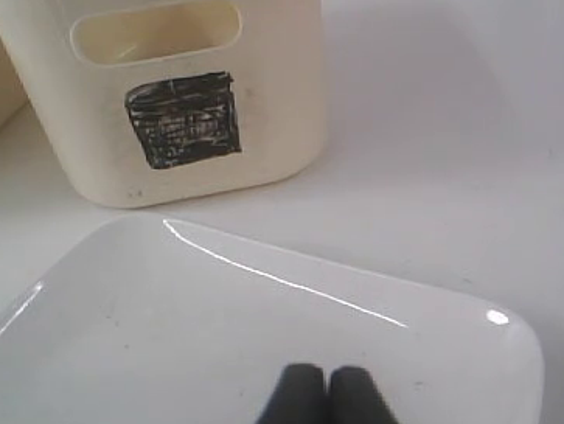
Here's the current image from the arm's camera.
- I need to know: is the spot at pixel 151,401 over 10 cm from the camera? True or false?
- true
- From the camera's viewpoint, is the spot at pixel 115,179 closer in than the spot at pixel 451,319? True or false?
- false
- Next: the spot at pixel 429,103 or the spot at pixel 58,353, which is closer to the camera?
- the spot at pixel 58,353
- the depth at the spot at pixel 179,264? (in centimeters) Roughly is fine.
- 41 cm
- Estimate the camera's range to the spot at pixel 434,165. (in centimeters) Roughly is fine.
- 45 cm
